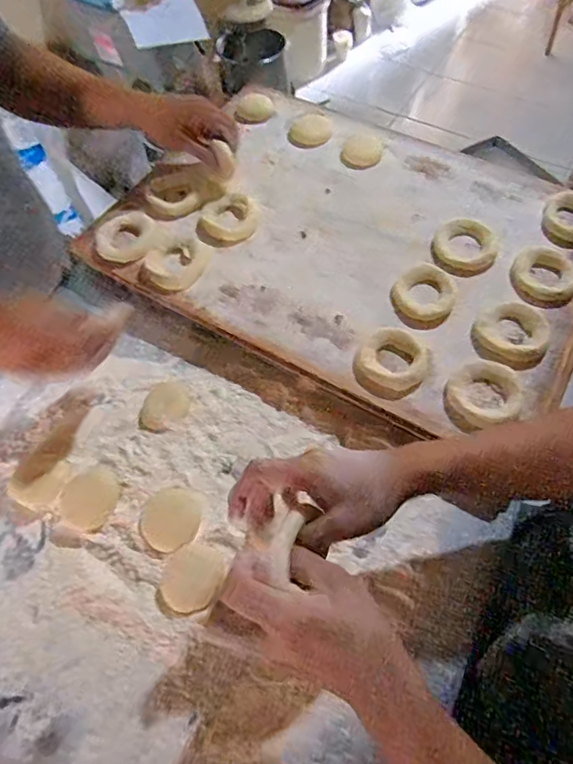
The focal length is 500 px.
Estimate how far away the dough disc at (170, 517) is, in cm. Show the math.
Endpoints: (169, 487), (169, 554)
Actual size: about 6.7 cm
Apparent size = 554 - 487 = 67 px
Depth = focal length * actual size / apparent size = 500 * 6.7 / 67 = 50.0 cm
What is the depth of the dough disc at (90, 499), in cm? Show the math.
Endpoints: (107, 467), (73, 528)
Actual size: about 7.1 cm
Apparent size = sqrt((107 - 73)^2 + (528 - 467)^2) = 70 px
Depth = focal length * actual size / apparent size = 500 * 7.1 / 70 = 50.7 cm
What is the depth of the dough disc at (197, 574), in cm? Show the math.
Endpoints: (205, 544), (178, 615)
Actual size: about 7.2 cm
Apparent size = sqrt((205 - 178)^2 + (615 - 544)^2) = 76 px
Depth = focal length * actual size / apparent size = 500 * 7.2 / 76 = 47.4 cm
